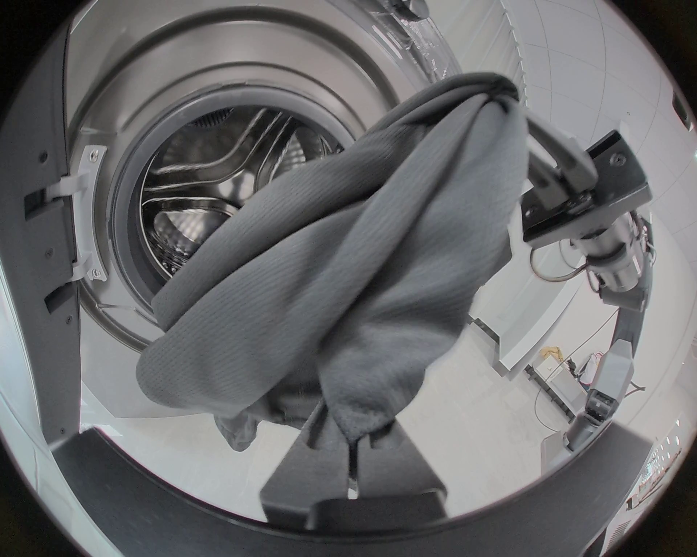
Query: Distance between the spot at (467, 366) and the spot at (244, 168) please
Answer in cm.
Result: Roughly 162.2 cm.
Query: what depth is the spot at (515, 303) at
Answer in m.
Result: Roughly 1.815 m.
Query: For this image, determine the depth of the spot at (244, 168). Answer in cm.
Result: Roughly 34.8 cm.
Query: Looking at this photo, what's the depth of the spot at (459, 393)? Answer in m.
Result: Roughly 0.862 m.
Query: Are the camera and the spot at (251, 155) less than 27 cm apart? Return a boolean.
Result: False
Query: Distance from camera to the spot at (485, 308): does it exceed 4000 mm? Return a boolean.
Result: False
